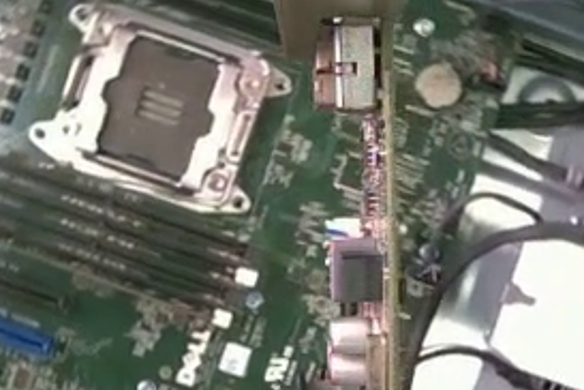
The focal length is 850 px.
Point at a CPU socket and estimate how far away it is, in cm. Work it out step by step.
Position in the image: (163, 99)
Edges: (72, 78), (248, 137)
Size in the image = √((248 − 72)² + (137 − 78)²) = 186 px
True size ≈ 8.2 cm
Distance from the camera = focal length × true size / size in the image = 850 × 8.2 / 186 = 37.5 cm
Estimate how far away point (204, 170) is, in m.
0.372
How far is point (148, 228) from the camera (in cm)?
37.5
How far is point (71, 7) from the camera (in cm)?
37.4
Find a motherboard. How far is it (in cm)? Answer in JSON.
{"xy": [39, 324], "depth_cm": 37.6}
